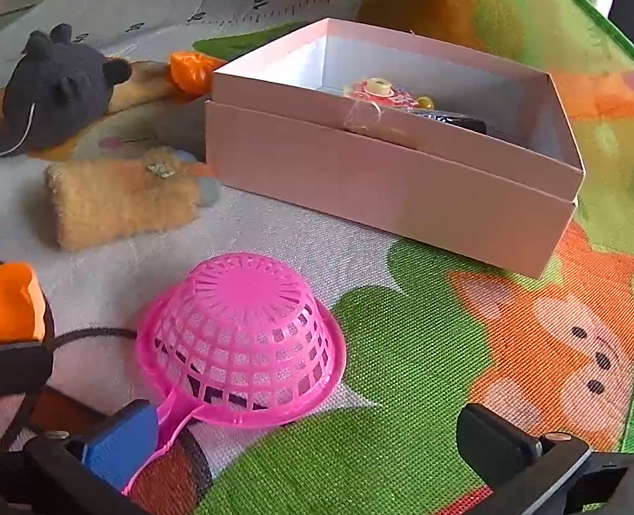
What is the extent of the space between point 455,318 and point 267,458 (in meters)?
0.110

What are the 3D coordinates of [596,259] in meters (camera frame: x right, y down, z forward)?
(0.179, -0.001, 0.271)

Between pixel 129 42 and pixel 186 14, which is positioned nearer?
pixel 129 42

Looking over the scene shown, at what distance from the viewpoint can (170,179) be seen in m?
0.241

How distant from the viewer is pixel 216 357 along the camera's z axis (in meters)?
0.136

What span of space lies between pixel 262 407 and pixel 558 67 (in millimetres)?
398

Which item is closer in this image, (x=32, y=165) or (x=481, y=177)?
(x=481, y=177)

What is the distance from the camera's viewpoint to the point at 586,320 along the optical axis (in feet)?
0.742

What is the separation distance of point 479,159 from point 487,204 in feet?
0.077

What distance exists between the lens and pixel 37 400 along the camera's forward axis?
0.489 ft

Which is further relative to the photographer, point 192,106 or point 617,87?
point 617,87

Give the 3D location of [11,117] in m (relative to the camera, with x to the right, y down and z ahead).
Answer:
(-0.194, -0.093, 0.253)

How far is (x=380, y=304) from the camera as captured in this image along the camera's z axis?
0.214 meters

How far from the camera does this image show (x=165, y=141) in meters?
0.296

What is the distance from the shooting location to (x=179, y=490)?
135 millimetres

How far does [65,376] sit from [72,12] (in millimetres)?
783

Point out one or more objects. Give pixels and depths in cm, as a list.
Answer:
- pink box (389, 168): 22.8 cm
- mat (428, 374): 18.7 cm
- pink strainer (241, 342): 13.6 cm

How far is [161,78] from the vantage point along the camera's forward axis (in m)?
0.354
